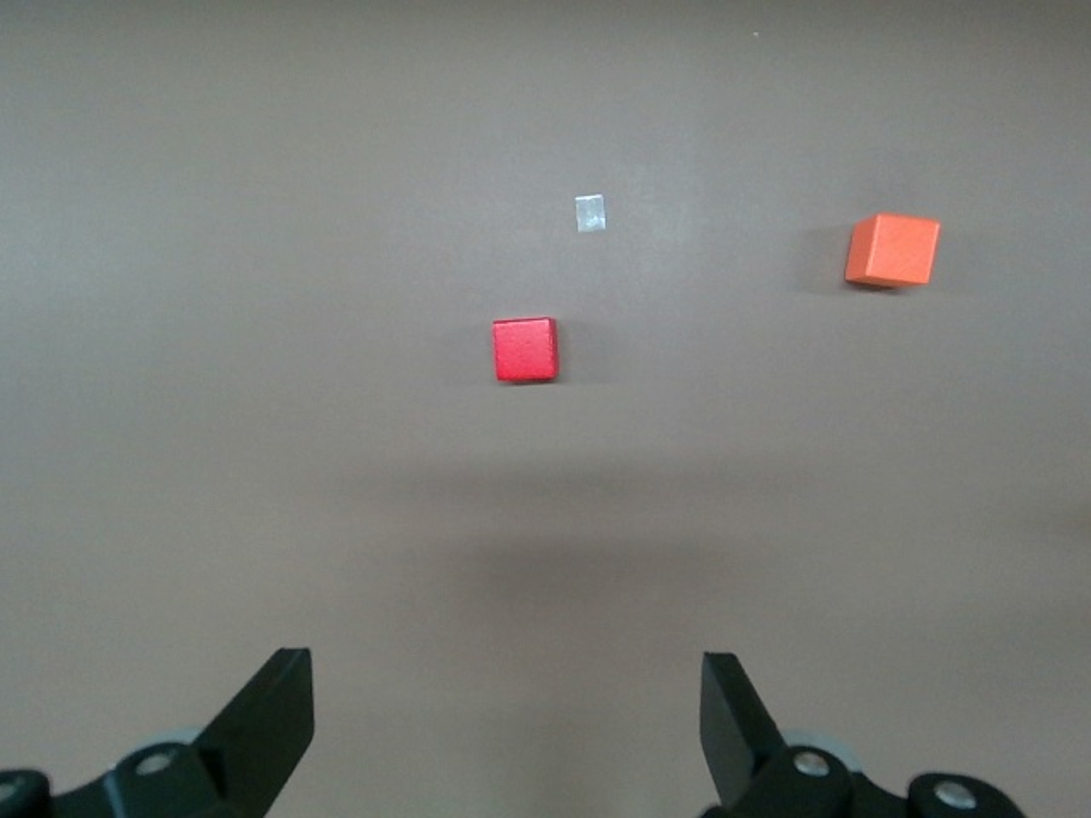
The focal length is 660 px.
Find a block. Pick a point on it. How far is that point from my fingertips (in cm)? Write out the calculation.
Where the fingertips would meet: at (509, 666), depth ≈ 16.4 cm
Block: at (892, 254), depth ≈ 50.5 cm
Ahead = object depth - fingertip depth = 50.5 - 16.4 = 34.1 cm
Right of the fingertips ≈ 27.3 cm
Down from the fingertips ≈ -18.6 cm
Distance = sqrt(ahead^2 + right^2 + down^2) = sqrt(34.1^2 + 27.3^2 + (-18.6)^2) = 47.5 cm
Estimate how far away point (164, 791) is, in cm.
9.7
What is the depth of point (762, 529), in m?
0.594
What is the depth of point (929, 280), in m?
0.553
